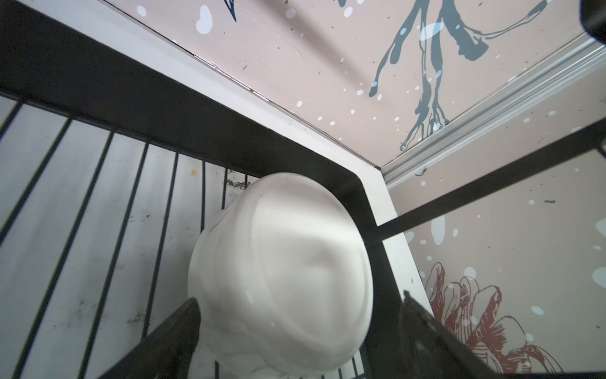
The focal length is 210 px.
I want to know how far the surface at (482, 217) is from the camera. Approx. 14.8 inches
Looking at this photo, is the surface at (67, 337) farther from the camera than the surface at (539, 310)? No
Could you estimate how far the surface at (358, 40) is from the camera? Approx. 11.7 inches
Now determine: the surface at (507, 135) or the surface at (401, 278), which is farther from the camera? The surface at (507, 135)
